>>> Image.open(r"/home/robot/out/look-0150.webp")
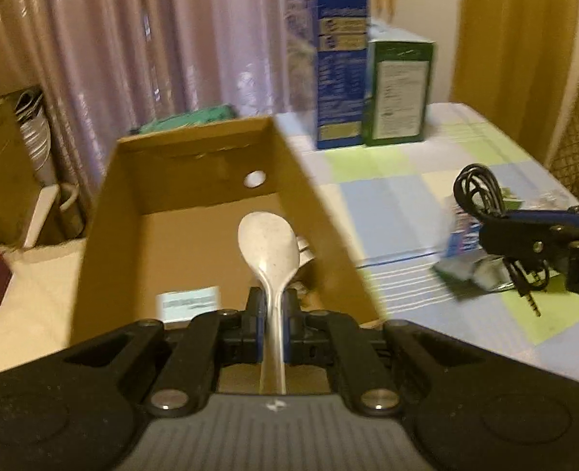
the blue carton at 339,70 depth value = 0.53 meters.
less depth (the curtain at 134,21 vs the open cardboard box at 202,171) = The open cardboard box.
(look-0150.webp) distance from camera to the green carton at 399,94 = 0.57 meters.
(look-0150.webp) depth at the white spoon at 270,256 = 0.17 meters.
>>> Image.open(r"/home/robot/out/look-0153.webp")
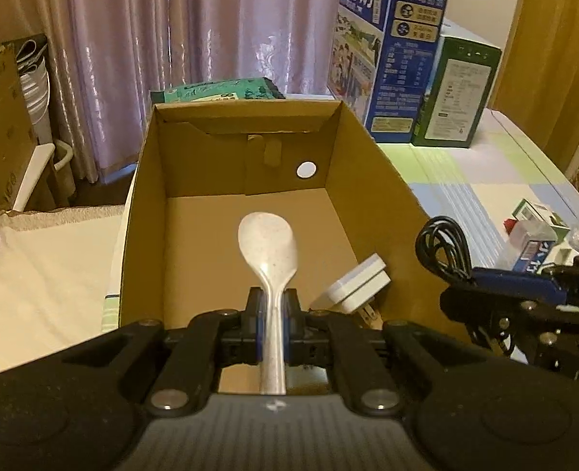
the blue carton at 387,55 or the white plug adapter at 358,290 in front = The white plug adapter.
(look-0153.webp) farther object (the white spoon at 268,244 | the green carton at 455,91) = The green carton.
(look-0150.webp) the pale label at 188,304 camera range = 0.23 meters.
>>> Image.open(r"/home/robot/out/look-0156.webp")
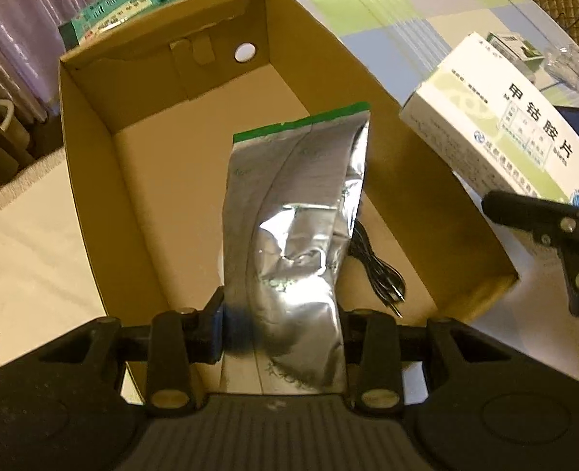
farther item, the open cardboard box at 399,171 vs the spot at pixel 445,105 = The open cardboard box at 399,171.
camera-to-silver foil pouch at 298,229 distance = 0.12 meters.
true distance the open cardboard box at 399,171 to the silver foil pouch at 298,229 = 0.15 meters.
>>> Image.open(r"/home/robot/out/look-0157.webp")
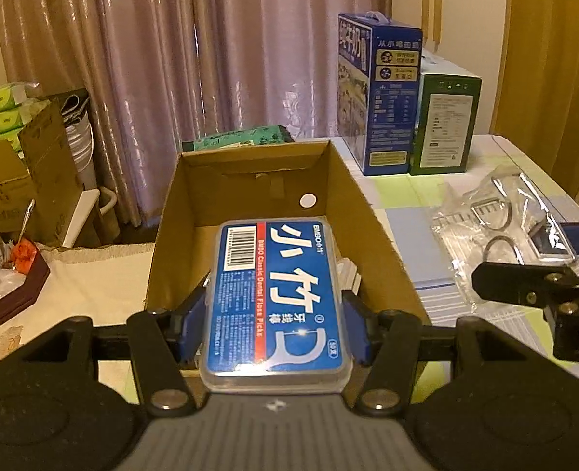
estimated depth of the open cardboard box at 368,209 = 0.36 meters.
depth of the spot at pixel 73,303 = 0.75 meters.
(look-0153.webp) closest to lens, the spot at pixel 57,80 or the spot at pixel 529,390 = The spot at pixel 529,390.
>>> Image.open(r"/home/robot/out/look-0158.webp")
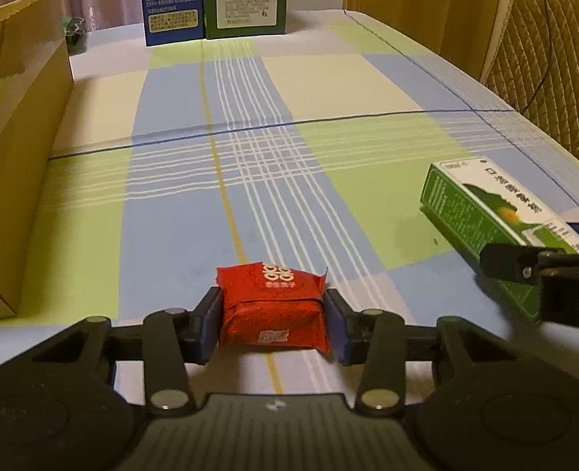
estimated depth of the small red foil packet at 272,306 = 0.14 meters.
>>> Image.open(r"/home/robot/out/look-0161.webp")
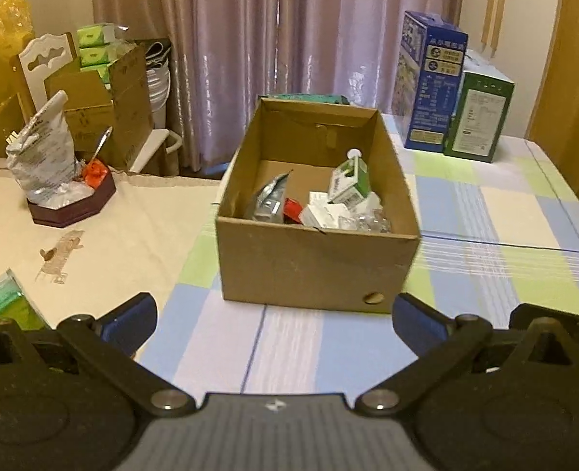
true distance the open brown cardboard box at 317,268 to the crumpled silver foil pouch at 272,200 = 0.14 meters.
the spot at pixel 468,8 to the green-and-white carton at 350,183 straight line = 1.26 meters.
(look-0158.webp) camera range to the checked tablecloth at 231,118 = 0.30 meters.
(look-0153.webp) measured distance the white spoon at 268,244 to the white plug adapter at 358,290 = 0.14 meters.
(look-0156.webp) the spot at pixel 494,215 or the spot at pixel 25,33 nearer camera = The spot at pixel 494,215.
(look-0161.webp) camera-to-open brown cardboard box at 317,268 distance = 0.38 meters.
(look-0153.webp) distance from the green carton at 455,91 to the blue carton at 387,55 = 0.14 meters.
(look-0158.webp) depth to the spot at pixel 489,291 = 0.19 meters.
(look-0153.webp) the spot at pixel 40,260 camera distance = 0.64 meters.
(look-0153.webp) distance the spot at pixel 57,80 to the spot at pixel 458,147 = 1.42 meters.
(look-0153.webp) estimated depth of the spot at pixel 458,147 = 0.58 meters.
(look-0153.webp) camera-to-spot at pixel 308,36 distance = 1.29 meters.
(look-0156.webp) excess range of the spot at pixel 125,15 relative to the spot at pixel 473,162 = 0.22 meters.
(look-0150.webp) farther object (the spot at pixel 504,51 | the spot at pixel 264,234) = The spot at pixel 504,51.
